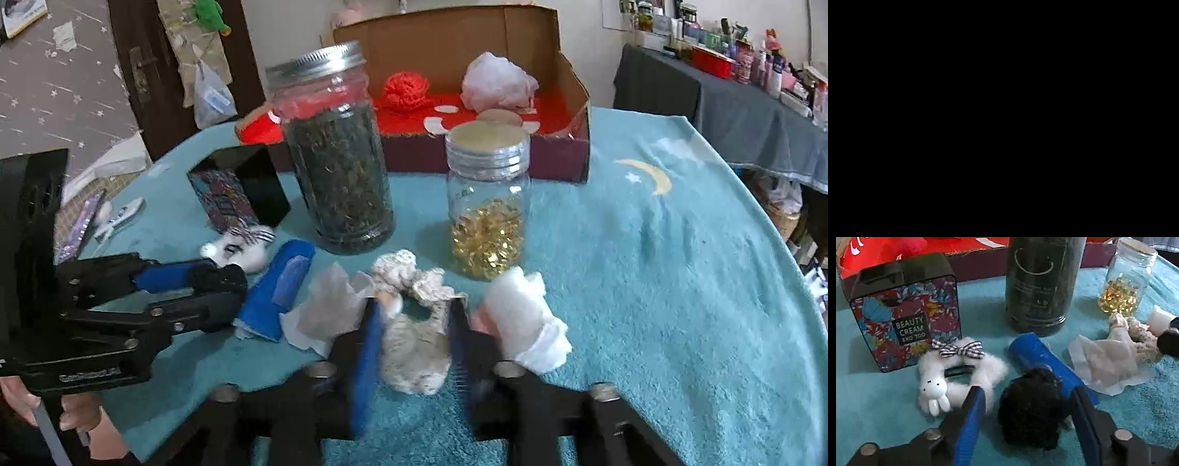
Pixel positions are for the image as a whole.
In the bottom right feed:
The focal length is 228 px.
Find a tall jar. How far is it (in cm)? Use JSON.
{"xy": [1047, 254], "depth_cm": 14.4}
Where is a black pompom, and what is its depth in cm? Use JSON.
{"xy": [1031, 412], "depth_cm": 11.0}
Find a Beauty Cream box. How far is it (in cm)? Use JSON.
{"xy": [908, 314], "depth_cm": 12.6}
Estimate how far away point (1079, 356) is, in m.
0.167
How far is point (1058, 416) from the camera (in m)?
0.116
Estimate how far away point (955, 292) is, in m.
0.134
